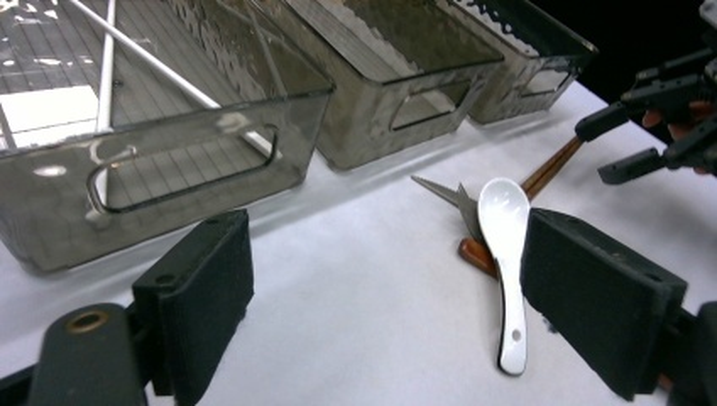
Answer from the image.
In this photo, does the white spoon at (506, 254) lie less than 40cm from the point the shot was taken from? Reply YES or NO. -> YES
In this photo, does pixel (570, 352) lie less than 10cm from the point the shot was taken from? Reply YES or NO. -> NO
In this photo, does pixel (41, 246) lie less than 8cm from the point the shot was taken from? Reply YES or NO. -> NO
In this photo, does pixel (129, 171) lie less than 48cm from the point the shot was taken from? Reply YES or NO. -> YES
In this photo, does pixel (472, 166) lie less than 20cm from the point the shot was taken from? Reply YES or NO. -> NO
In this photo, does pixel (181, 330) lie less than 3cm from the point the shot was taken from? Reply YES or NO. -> NO
